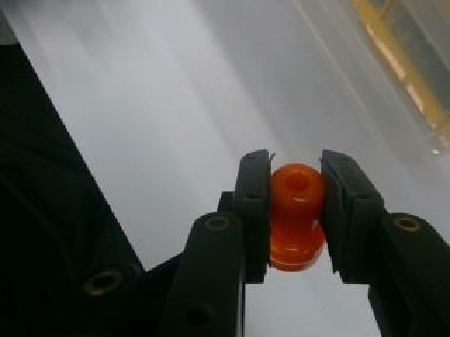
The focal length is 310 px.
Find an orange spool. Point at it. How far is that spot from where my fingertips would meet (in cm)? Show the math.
Where the fingertips would meet: pixel (294, 186), depth ≈ 11.2 cm
Orange spool: pixel (297, 240), depth ≈ 10.2 cm
Forward = object depth − fingertip depth = 10.2 − 11.2 = -1.0 cm
Right of the fingertips ≈ 0.0 cm
Down from the fingertips ≈ 1.8 cm
Distance = √(forward² + right² + down²) = √((-1.0)² + 0.0² + 1.8²) = 2.1 cm
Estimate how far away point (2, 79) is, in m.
0.432
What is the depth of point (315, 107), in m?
0.332
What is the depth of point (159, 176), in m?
0.340
